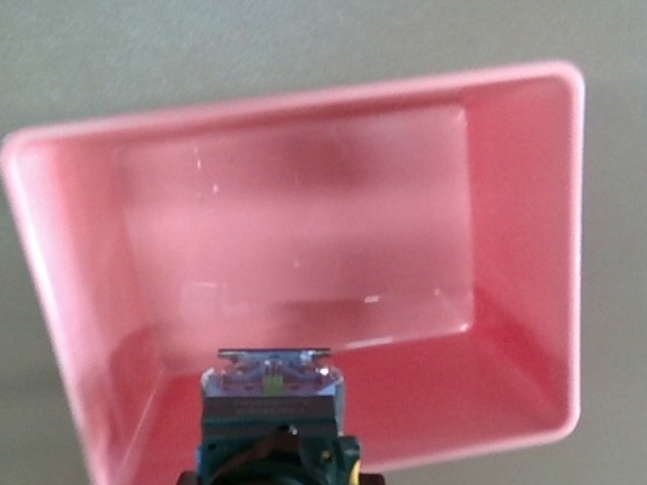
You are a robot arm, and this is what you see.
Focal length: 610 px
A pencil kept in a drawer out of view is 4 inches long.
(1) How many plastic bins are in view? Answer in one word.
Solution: One
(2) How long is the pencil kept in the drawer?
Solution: The pencil is 4 inches long.
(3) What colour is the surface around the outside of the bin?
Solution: The surface around the bin is grey.
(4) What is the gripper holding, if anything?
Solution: The gripper isn't holding anything.
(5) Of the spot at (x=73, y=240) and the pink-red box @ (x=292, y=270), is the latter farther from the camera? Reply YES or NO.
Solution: YES.
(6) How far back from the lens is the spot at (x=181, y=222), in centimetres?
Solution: About 22.5 centimeters.
